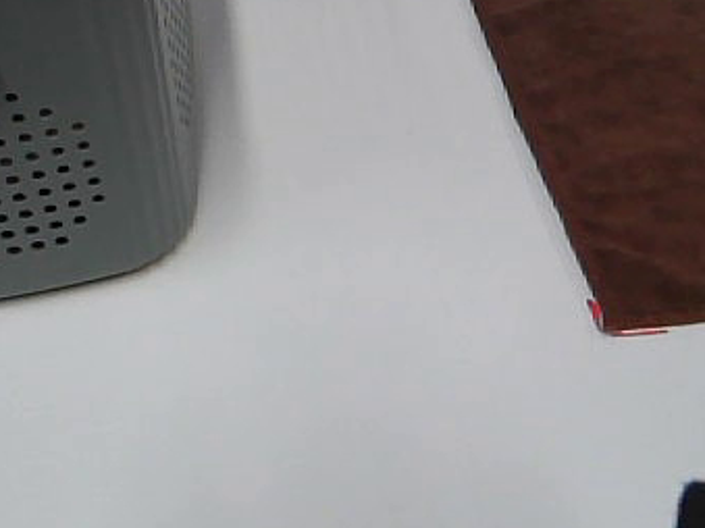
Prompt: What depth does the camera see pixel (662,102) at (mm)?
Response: Approx. 557 mm

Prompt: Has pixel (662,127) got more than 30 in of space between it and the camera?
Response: No

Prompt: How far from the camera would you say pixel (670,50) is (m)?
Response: Approx. 0.588 m

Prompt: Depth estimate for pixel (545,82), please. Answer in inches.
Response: Approx. 22.6 in

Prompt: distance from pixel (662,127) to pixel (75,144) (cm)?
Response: Approx. 30.2 cm

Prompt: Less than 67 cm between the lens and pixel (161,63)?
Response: Yes

